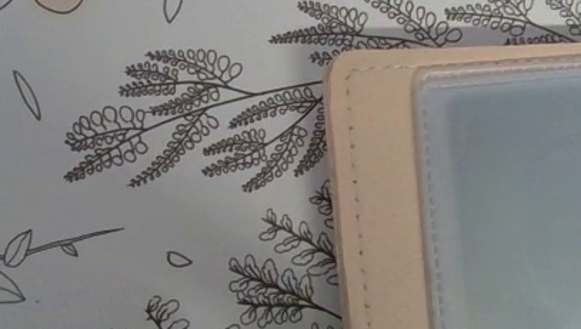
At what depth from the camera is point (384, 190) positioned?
0.353ft

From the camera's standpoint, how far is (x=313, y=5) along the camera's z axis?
11.0 centimetres

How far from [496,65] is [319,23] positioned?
0.034 meters

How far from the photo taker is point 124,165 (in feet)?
0.334

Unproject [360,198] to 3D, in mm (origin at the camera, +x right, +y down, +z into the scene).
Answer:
(12, 6, 107)

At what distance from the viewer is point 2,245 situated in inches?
3.84

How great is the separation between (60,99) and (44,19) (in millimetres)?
13

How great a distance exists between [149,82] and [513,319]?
7.6 cm

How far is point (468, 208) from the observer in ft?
0.360

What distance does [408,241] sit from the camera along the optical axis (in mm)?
108

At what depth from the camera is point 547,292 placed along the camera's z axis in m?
0.111

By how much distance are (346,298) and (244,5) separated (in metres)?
0.054

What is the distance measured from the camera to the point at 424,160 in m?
0.109

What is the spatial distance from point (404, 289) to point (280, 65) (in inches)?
1.75

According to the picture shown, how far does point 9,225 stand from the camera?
0.321 feet

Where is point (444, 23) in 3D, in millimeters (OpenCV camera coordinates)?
(29, -26, 115)

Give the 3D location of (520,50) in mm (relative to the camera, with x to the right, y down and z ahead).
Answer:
(44, -22, 117)

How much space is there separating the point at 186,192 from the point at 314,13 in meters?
0.039
